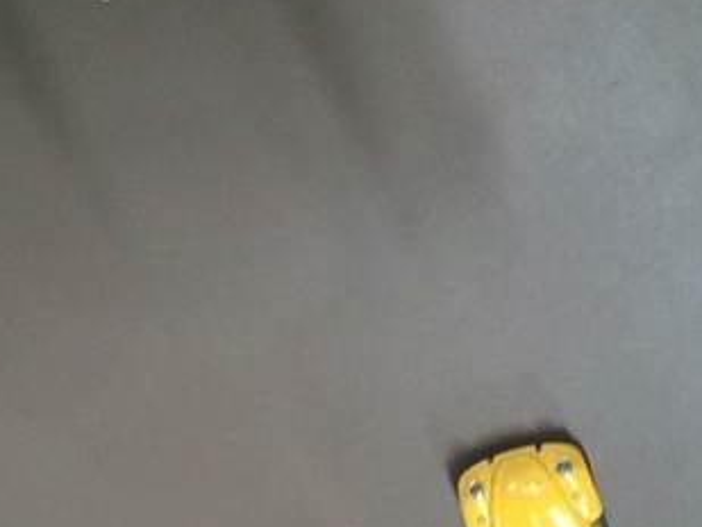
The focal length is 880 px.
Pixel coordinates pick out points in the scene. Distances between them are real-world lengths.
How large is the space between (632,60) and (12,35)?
19.0 centimetres

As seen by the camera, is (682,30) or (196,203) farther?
(196,203)

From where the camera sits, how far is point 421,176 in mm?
278

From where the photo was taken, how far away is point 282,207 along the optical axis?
286 millimetres

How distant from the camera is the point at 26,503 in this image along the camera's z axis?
1.113 feet

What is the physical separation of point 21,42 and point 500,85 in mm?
149

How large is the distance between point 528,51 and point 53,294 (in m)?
0.178

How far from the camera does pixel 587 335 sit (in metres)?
0.292

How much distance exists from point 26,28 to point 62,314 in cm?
9.7

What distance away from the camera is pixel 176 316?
305mm

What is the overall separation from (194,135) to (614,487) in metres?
0.190

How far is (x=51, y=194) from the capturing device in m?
0.293

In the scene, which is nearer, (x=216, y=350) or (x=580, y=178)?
(x=580, y=178)

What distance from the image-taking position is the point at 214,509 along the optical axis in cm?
33.2

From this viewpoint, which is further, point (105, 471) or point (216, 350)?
point (105, 471)

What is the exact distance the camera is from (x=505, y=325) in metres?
0.294

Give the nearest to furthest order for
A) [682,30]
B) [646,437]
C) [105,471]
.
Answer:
1. [682,30]
2. [646,437]
3. [105,471]

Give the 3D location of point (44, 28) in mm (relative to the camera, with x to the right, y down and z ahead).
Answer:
(-95, -73, 274)

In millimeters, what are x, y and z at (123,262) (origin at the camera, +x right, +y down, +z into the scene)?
(-77, 0, 299)

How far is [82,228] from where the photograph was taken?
0.972ft

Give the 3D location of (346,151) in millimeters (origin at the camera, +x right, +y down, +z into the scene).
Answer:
(-1, -35, 278)

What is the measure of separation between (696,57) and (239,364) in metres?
0.178

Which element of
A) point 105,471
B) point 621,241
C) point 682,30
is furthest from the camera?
point 105,471
